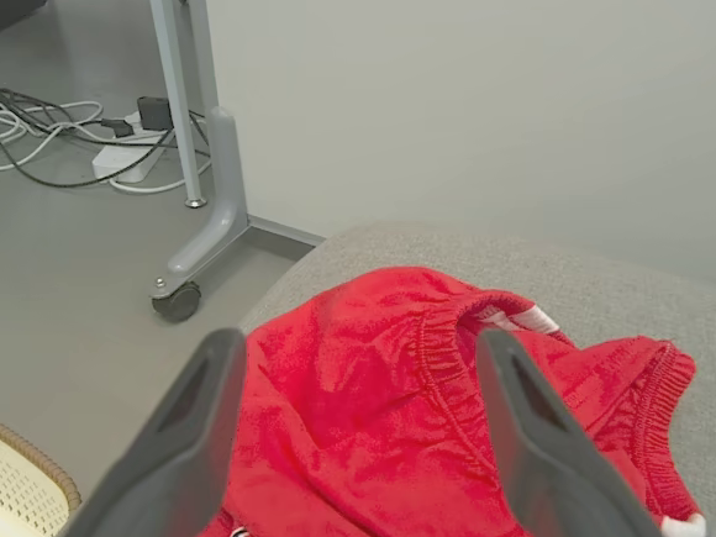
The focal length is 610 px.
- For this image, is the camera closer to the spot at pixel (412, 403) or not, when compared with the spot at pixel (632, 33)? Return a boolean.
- True
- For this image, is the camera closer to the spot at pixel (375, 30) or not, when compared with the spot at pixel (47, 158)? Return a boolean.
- True
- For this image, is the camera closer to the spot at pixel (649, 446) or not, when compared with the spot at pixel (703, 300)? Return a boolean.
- True
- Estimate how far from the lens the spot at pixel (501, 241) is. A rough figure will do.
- 17 inches
